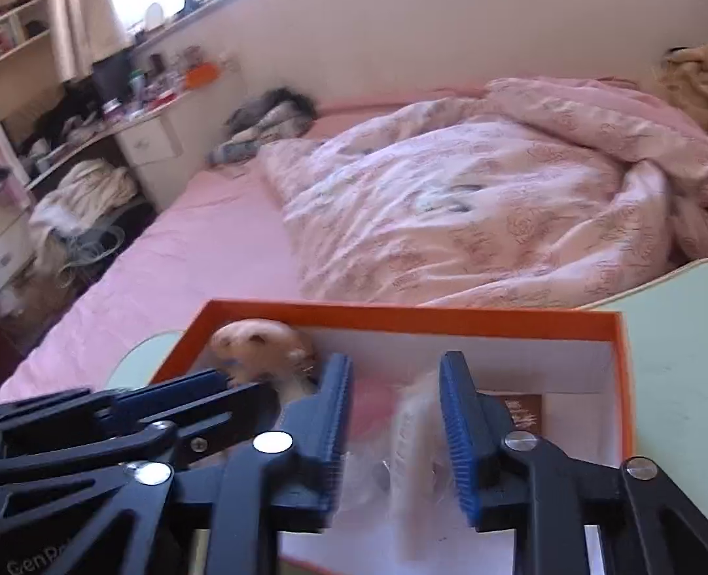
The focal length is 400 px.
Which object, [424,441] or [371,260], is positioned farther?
[371,260]

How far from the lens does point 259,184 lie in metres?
1.141

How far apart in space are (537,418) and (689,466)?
92mm

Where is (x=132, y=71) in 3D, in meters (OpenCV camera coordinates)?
(-1.159, -1.057, 1.604)

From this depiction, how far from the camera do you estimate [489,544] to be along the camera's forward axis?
0.155 m

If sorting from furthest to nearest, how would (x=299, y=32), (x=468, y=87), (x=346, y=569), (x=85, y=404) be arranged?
(x=299, y=32), (x=468, y=87), (x=346, y=569), (x=85, y=404)

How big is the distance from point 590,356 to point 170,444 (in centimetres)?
18.5

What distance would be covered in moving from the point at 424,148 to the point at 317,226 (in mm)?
176

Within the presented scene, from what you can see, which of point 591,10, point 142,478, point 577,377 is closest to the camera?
point 142,478

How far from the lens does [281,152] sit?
1.032 meters

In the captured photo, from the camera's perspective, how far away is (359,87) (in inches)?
49.25

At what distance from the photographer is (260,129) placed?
1309 mm

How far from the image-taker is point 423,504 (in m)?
0.181

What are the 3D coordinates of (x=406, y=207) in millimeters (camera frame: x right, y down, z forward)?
(52, -82, 401)

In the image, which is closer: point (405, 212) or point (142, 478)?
point (142, 478)

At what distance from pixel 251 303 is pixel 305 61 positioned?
4.276 feet

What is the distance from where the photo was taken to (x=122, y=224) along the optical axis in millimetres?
1483

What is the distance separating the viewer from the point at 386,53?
112.3 cm

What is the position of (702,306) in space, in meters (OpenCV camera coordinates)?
(0.231, 0.017, 0.195)

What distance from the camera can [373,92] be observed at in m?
1.245

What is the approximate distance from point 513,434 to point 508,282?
0.787 ft

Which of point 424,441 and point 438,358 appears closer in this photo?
point 424,441

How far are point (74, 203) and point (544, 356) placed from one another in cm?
196.8
